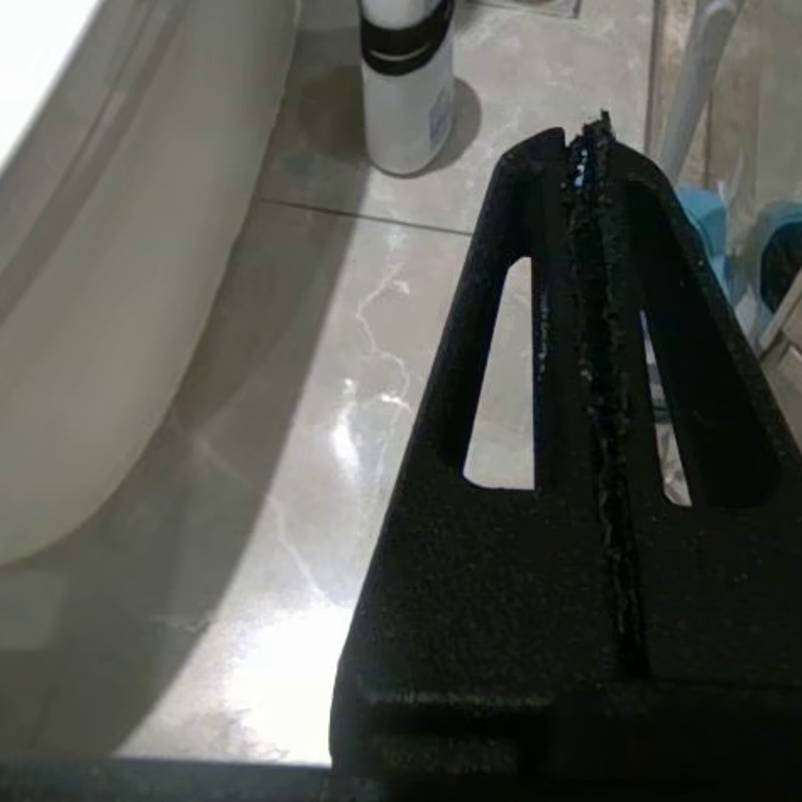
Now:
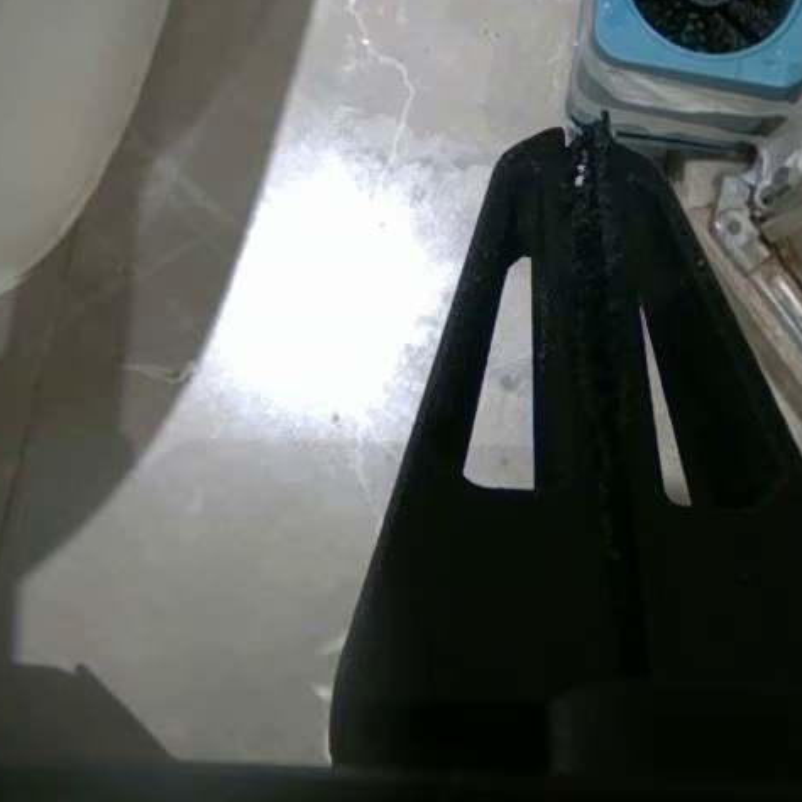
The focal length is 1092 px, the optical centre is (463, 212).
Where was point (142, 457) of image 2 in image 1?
[160, 703]
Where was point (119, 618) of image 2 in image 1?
out of view
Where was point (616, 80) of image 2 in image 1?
hidden
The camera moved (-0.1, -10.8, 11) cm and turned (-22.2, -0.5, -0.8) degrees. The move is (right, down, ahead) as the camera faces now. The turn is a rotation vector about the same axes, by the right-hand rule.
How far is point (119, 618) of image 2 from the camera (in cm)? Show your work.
In image 1: out of view, so can't triangulate
Depth ≈ 58.6 cm
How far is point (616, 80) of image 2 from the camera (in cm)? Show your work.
In image 1: hidden, so can't triangulate
Depth ≈ 49.9 cm
